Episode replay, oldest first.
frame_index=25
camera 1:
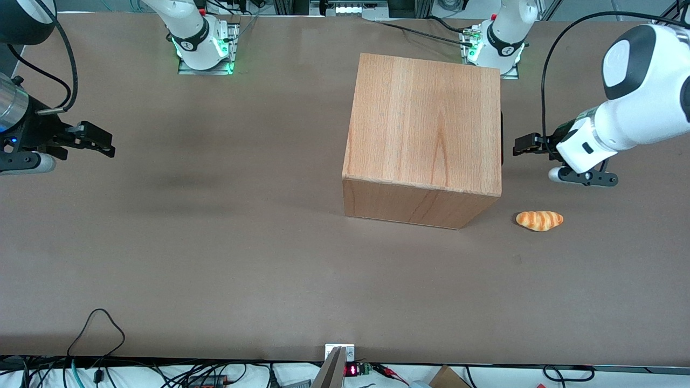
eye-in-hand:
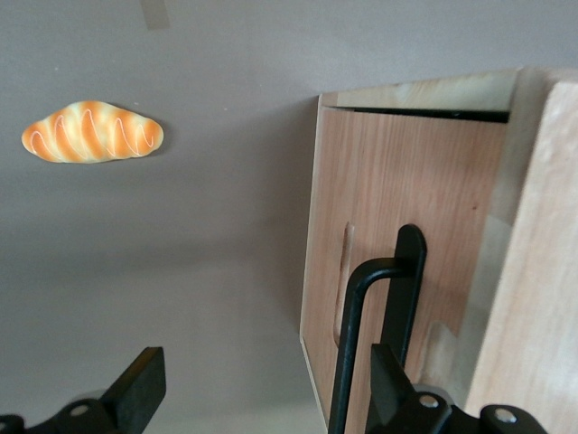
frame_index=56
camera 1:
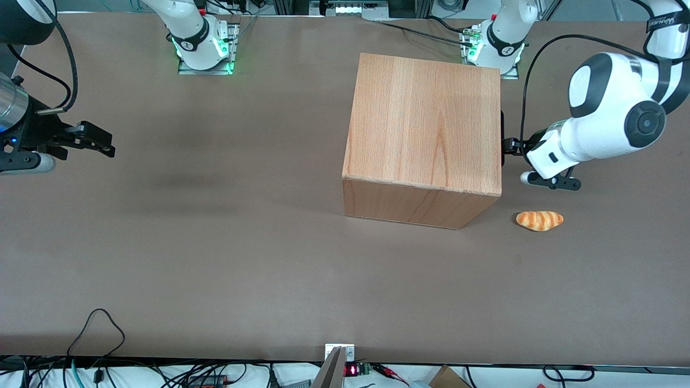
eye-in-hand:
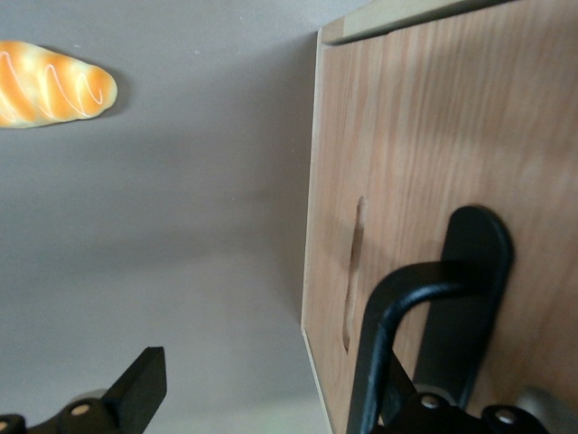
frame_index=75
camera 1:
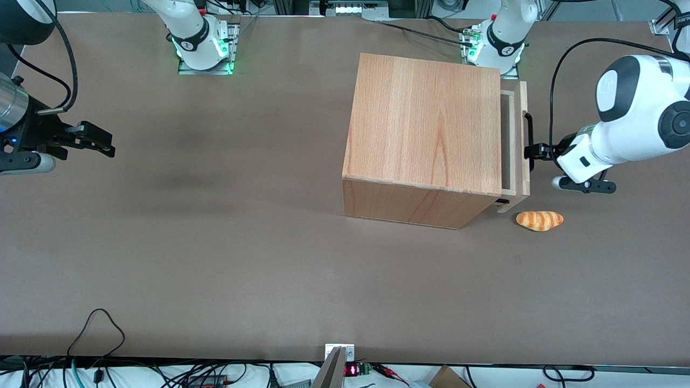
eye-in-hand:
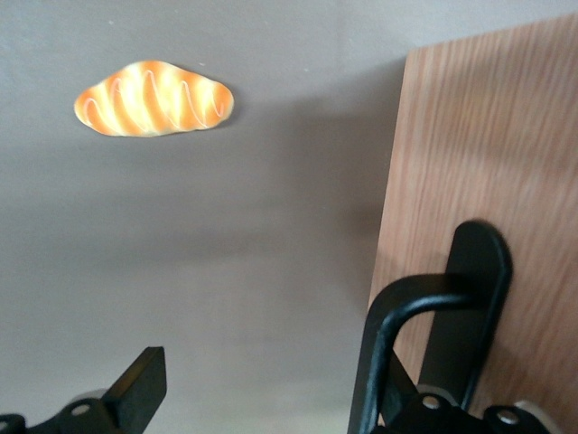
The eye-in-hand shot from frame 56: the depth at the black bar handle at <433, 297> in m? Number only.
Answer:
0.117
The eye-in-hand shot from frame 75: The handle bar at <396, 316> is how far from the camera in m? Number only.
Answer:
0.125
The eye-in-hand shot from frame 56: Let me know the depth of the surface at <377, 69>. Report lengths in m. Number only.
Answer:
0.196
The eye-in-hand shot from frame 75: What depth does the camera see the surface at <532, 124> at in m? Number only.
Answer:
0.111
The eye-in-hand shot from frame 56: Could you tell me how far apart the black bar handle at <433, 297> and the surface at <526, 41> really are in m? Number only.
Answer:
0.080
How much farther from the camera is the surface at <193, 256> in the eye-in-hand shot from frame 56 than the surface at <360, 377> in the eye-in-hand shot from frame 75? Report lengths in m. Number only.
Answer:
0.245
